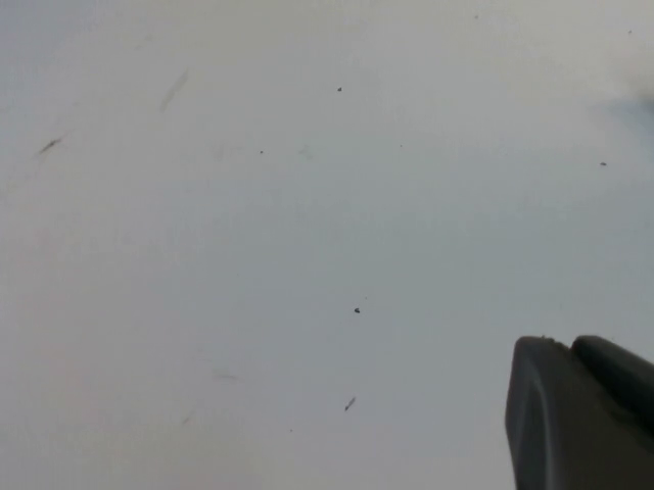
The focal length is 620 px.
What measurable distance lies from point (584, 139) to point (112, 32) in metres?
0.418

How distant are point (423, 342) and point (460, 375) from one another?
2.4 centimetres

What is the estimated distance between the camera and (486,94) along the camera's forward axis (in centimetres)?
41.1

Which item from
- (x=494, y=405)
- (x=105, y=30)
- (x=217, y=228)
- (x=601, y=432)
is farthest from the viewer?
(x=105, y=30)

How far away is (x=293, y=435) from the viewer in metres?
0.269

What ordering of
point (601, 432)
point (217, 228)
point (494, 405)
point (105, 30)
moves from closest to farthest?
point (601, 432), point (494, 405), point (217, 228), point (105, 30)

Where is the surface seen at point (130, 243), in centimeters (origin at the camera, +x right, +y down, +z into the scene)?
(-11.5, -0.6, 36.9)

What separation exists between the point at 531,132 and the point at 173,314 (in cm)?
23.8

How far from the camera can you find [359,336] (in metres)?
0.299

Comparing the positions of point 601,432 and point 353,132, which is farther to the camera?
point 353,132

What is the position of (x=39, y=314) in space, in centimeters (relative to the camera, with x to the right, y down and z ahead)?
(-15.6, 3.4, 34.3)

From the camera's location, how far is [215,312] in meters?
0.323

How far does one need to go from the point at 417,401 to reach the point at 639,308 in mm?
110

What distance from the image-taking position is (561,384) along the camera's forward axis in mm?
92

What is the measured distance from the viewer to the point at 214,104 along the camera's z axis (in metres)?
0.456

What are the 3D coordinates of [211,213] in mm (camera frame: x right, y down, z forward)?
(-68, -24, 374)

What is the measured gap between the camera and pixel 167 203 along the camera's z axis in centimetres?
38.8

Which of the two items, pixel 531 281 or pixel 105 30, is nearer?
pixel 531 281

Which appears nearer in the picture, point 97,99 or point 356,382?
point 356,382

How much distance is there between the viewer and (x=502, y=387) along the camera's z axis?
26.9cm

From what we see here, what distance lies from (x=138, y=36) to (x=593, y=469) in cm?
56.0

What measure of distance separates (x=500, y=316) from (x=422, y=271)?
0.152 ft

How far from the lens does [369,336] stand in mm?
298
